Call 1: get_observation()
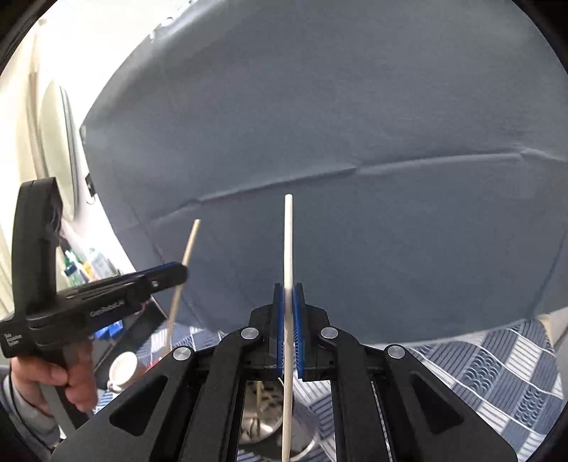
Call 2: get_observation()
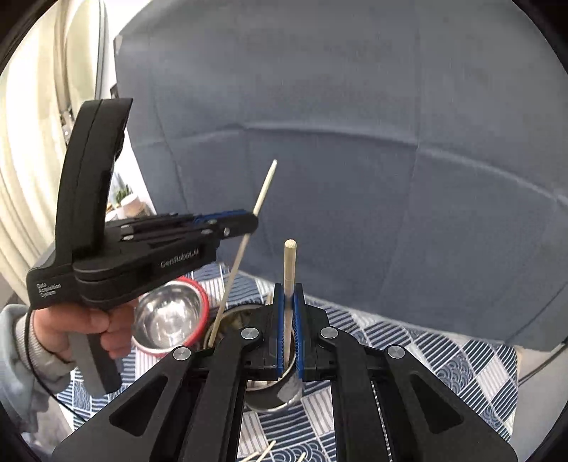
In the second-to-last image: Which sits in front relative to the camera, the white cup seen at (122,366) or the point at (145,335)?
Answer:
The white cup seen at (122,366) is the nearer one.
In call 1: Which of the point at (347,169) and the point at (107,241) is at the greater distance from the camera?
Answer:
The point at (107,241) is further away.
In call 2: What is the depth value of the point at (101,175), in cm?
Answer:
Maybe 7.4 centimetres.
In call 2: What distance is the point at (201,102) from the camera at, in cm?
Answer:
Close to 25.4 centimetres.
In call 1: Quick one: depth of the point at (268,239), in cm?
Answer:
28.1 centimetres from the camera.
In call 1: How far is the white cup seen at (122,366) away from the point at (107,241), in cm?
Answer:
About 35.9 centimetres.
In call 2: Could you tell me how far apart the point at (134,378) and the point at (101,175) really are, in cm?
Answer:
Just about 41.3 centimetres.
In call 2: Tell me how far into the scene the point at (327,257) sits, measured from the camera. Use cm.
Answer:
Somewhere near 32.7 centimetres.
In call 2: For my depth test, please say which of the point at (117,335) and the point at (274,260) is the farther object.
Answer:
The point at (274,260) is further away.
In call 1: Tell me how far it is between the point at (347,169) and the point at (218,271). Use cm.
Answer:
Somewhere around 25.9 centimetres.
